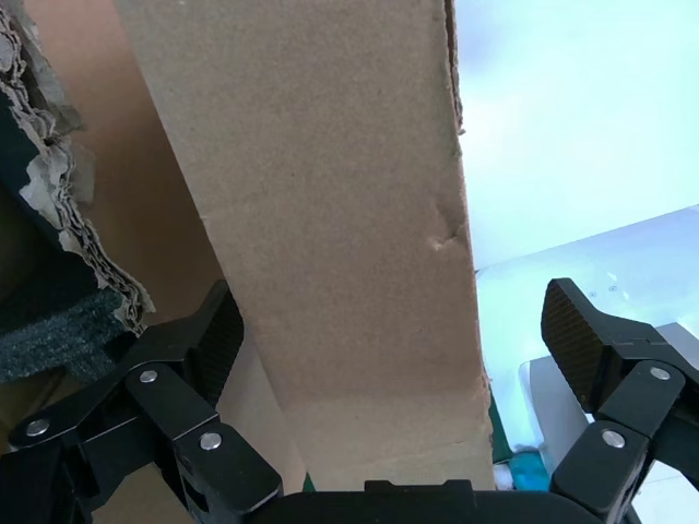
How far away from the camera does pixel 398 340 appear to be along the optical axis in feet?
0.390

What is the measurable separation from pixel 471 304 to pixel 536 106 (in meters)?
0.257

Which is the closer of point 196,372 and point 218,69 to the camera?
point 218,69

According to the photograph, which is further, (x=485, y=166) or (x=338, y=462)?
(x=485, y=166)

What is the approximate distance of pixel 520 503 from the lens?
0.232 feet

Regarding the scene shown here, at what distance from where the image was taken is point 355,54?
0.090 metres

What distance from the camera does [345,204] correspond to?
10.4 cm

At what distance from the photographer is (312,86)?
3.66 inches

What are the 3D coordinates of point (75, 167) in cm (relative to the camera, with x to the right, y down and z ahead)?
(-8.2, -2.8, 14.4)

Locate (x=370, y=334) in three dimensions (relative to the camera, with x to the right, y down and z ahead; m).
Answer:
(0.005, 0.018, 0.119)

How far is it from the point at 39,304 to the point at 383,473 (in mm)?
367

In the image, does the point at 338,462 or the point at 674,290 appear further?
the point at 674,290

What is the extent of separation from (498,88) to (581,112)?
2.39 inches

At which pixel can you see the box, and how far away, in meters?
(328, 218), 0.105 meters

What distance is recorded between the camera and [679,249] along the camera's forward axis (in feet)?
3.056

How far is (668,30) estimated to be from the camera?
0.969 feet

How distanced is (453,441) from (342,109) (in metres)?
0.096

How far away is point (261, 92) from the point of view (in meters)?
0.094
